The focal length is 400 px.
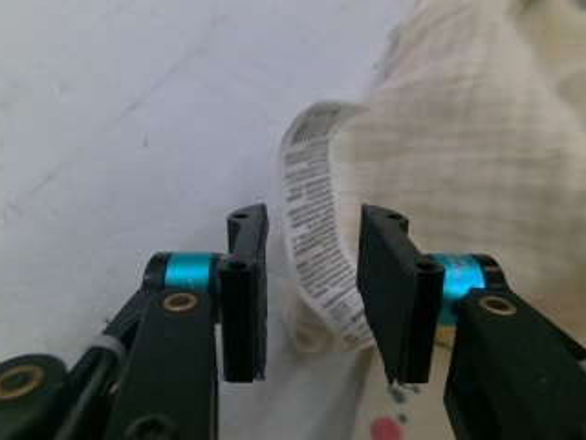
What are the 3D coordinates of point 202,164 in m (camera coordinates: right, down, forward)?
(-0.034, -0.021, 0.146)

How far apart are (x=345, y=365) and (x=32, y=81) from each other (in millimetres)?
150

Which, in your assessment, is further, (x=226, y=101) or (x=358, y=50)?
(x=358, y=50)

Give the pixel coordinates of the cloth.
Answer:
[489,173]

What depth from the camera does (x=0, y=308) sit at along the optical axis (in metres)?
0.111

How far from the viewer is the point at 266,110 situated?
0.162 meters

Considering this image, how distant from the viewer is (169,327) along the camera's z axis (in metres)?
0.062

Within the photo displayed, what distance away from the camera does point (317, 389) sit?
127 millimetres

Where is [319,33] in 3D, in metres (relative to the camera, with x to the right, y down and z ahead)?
(0.012, -0.088, 0.187)

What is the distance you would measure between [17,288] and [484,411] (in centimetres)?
12.4

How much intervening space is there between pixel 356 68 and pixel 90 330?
152 mm

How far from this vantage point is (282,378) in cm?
12.5

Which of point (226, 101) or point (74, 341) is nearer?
point (74, 341)

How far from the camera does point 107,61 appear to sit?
15.2 cm

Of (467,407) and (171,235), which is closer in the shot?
(467,407)

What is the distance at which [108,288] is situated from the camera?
0.121 meters

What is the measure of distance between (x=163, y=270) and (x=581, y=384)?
2.72 inches

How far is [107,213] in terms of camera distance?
130 millimetres
